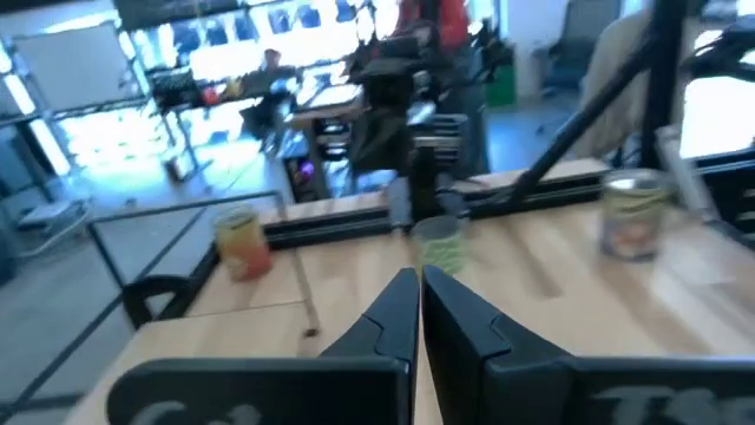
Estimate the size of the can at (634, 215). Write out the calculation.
Physical span ≈ 11.0 cm
Edge pixels: (634, 260), (636, 169)
Span in pixels = sqrt((636 - 634)^2 + (260 - 169)^2) = 91 px
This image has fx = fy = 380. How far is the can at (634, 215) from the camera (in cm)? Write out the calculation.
Distance = focal length * physical span / span in pixels = 380 * 11.0 / 91 = 45.9 cm
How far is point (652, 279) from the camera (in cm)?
43.3
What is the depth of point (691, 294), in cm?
40.3
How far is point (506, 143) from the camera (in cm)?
312.5
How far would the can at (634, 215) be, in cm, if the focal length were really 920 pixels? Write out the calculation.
Distance = focal length * physical span / span in pixels = 920 * 11.0 / 91 = 111.2 cm
